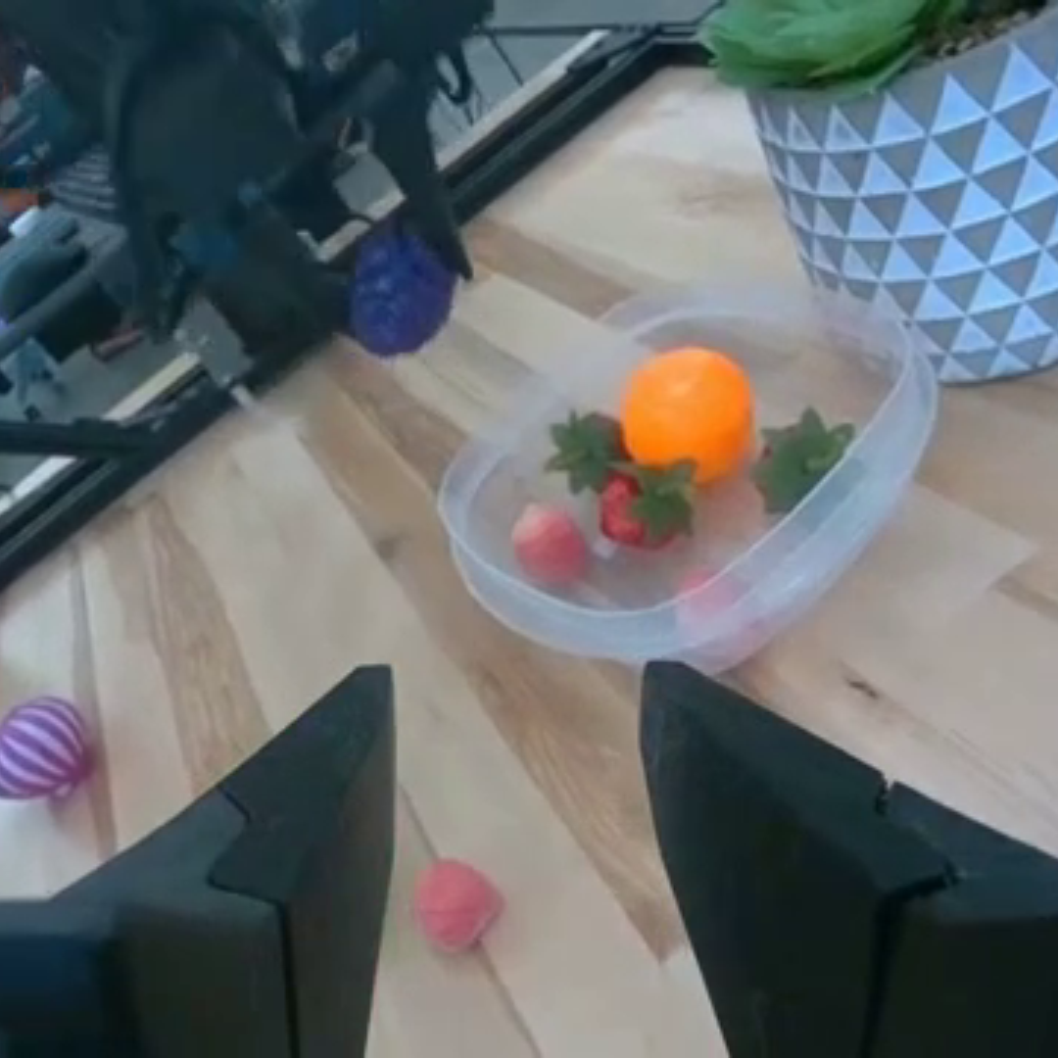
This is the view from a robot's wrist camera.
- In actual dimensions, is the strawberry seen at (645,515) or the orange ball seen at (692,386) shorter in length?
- The strawberry.
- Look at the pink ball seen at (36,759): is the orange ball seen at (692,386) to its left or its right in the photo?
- Right.
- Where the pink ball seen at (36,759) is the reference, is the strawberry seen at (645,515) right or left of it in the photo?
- Right.
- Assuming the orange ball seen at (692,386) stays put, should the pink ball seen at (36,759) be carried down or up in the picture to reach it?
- Up.
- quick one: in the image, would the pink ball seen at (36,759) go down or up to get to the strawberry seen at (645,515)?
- Up.
